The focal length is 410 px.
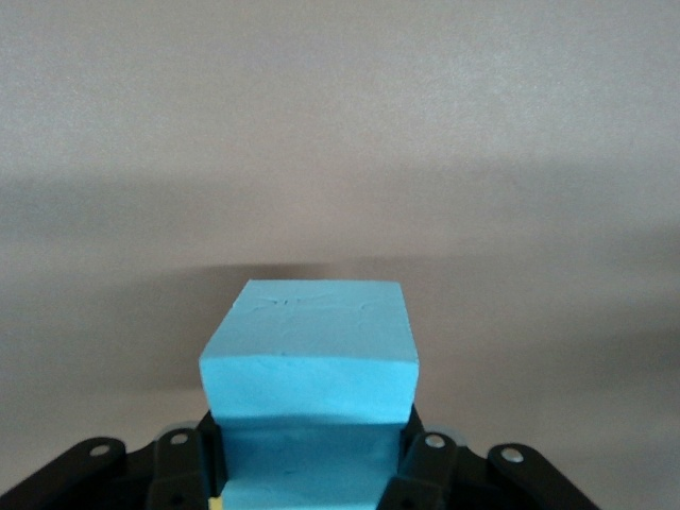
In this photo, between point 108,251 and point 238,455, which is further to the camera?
point 108,251

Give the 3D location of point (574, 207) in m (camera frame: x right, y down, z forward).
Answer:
(0.135, -0.030, 0.239)

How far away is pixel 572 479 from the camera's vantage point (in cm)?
29.4

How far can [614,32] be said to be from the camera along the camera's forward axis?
21.6 cm

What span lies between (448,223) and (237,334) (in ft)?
0.49

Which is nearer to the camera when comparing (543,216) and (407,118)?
(407,118)

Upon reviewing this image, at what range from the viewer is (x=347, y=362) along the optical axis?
11.1 cm

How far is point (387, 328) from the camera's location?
127mm

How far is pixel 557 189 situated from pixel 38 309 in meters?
0.29

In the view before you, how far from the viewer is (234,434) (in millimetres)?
120

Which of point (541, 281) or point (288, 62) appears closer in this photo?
point (288, 62)

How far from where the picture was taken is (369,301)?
0.15m

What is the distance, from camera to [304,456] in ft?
0.40

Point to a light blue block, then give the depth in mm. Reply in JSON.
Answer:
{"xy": [308, 367], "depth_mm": 111}

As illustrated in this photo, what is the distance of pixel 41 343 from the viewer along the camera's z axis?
22.3cm

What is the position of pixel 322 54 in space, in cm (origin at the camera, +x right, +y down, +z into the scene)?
(-1.0, -10.1, 20.3)

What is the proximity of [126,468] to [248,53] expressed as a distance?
0.590 ft

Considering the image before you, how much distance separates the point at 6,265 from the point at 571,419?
0.35 metres
